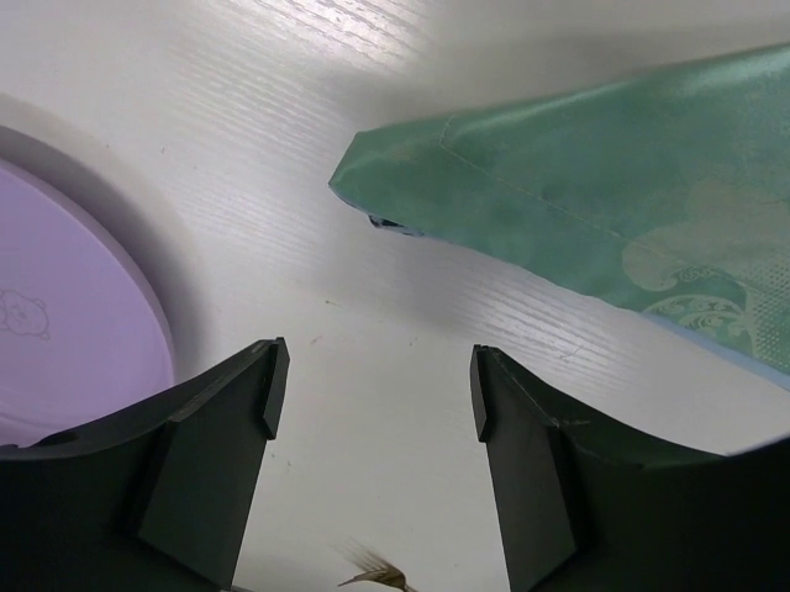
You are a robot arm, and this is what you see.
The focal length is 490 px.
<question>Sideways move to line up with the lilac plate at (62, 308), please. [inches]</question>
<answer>Around 6.7 in to the left.</answer>
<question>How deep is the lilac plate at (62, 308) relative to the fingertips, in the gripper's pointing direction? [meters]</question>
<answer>0.074 m or so.</answer>
